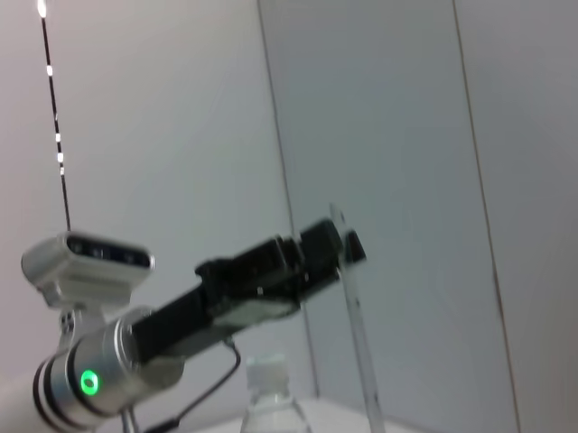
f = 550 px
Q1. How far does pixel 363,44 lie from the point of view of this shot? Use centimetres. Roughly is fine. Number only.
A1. 74

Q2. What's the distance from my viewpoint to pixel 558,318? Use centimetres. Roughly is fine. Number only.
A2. 53

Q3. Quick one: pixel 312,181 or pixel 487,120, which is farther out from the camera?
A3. pixel 312,181

